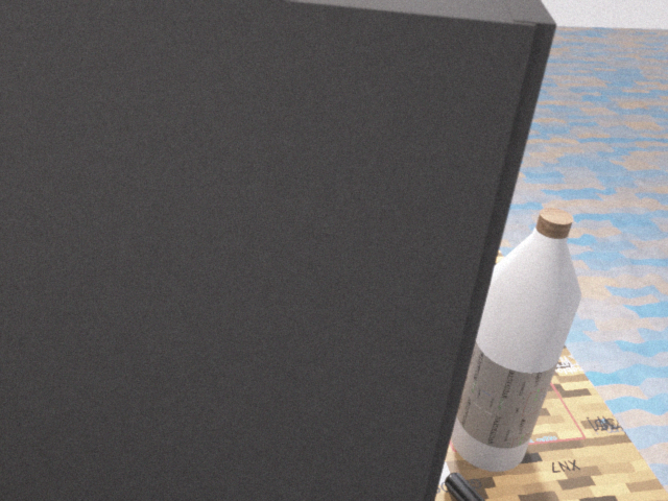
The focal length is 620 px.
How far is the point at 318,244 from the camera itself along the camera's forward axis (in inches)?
11.66

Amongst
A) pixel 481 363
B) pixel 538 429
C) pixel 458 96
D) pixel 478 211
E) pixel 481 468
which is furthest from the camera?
pixel 538 429

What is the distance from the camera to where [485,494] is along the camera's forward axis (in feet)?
2.237

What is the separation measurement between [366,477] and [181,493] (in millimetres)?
130

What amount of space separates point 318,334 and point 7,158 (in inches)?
6.82

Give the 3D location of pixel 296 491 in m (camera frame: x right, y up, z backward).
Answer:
(-0.024, -0.155, -0.402)

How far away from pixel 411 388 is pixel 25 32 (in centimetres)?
25.1

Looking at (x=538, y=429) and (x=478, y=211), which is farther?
(x=538, y=429)

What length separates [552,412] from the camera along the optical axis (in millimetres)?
788

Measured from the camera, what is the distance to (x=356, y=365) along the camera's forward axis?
0.335 m

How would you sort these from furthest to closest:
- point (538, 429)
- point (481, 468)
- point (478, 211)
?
point (538, 429) → point (481, 468) → point (478, 211)

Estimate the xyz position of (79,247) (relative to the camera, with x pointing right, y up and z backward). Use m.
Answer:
(-0.129, 0.001, -0.317)

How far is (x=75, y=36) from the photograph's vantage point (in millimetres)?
257

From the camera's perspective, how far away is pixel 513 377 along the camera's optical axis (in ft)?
2.061

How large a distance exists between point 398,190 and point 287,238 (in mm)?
59

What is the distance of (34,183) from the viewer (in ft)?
0.981

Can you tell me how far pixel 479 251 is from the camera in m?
0.286

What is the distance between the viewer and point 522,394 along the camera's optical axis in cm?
63.8

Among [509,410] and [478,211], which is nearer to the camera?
[478,211]

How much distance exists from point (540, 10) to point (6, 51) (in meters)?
0.222

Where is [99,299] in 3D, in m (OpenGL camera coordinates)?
(-0.126, -0.026, -0.334)

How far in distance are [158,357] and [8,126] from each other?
14.4 cm

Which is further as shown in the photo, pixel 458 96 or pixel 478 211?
pixel 478 211
